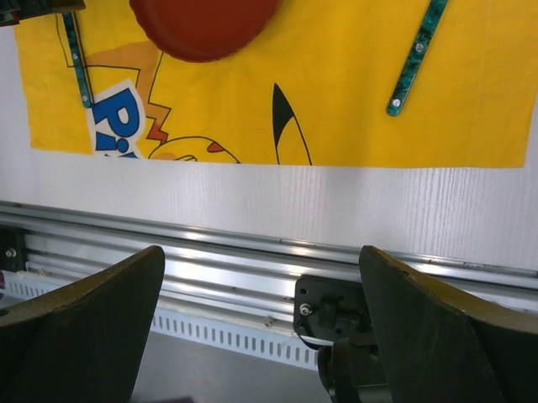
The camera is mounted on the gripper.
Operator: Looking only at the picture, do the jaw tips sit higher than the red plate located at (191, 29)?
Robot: no
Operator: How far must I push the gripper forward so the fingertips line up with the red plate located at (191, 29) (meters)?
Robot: 0.264
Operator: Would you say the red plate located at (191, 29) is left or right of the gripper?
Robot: left
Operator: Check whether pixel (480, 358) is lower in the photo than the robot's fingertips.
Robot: yes
